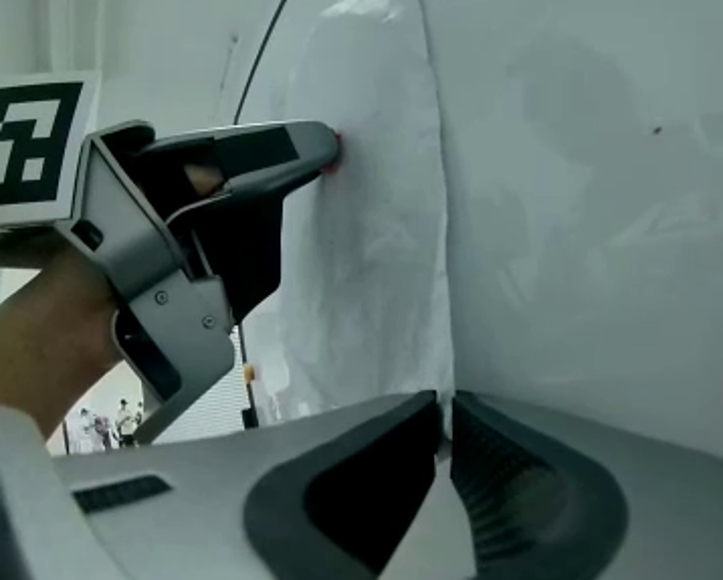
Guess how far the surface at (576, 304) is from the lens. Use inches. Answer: 2.7in
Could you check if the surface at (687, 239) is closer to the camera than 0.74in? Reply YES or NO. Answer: NO
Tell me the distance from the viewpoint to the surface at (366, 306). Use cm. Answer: 16.3cm
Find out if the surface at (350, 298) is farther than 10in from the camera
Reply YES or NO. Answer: NO
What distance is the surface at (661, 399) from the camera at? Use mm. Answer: 51mm
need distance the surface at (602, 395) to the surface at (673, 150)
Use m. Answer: 0.067m
